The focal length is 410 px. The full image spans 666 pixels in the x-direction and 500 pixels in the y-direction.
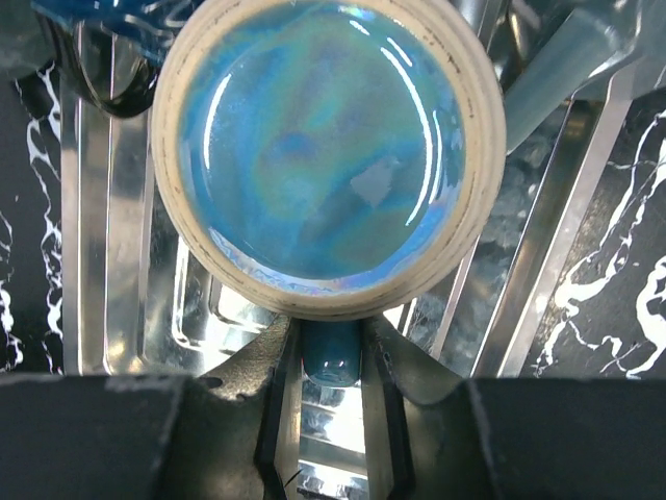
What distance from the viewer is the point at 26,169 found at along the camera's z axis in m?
0.225

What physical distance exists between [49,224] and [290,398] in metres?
0.213

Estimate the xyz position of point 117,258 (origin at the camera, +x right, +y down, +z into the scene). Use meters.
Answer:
(-0.127, 0.003, 0.234)

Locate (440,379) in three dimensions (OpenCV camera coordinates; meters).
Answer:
(0.019, 0.023, 0.075)

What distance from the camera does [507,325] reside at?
0.712 feet

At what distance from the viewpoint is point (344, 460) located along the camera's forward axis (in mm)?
256

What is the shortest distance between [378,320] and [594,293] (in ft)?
0.494

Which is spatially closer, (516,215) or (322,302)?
(322,302)

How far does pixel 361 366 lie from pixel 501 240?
118 millimetres

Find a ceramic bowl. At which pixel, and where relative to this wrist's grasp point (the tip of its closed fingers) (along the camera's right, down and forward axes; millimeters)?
[328, 156], offset (0, -41, -58)

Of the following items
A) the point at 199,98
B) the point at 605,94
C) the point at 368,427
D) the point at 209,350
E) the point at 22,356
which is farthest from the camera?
the point at 22,356

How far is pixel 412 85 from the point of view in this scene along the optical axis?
0.278 ft

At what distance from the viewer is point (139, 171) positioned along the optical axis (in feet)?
0.710

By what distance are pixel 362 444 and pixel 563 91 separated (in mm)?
218

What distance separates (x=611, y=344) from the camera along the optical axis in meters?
0.215

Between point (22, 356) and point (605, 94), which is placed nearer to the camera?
point (605, 94)

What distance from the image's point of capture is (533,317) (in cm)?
21.4

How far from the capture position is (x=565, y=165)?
0.623 ft
